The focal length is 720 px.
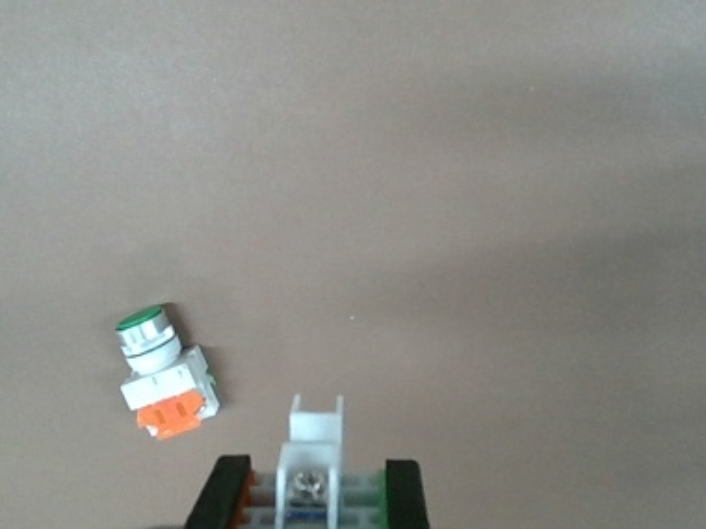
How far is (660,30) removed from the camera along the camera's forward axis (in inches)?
13.65

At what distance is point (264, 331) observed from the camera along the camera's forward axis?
38.7 cm

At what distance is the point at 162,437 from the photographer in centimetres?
37.3

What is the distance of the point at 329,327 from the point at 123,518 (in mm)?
166

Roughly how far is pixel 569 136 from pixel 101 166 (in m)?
0.237

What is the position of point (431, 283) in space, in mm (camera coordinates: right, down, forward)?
(41, 10, 379)

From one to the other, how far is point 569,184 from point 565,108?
0.038 metres

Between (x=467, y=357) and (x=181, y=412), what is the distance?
15.3cm

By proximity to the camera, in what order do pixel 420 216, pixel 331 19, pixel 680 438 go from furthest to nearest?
pixel 680 438, pixel 420 216, pixel 331 19

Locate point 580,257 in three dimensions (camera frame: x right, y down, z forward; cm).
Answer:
(11.9, -0.4, 37.4)

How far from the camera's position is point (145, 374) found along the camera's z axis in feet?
1.205

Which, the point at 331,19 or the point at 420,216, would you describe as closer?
the point at 331,19

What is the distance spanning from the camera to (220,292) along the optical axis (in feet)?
1.252

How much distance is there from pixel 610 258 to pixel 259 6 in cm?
21.9

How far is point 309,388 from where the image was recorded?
1.292ft

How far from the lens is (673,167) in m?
0.363

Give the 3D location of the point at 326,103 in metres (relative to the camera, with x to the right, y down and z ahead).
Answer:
(-0.013, -0.081, 0.358)

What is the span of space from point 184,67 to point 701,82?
0.256m

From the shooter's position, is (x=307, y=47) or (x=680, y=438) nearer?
(x=307, y=47)

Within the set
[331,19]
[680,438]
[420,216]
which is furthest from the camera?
[680,438]

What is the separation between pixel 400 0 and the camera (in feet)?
1.133

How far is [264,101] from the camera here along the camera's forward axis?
1.173 ft

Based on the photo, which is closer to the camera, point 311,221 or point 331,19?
point 331,19
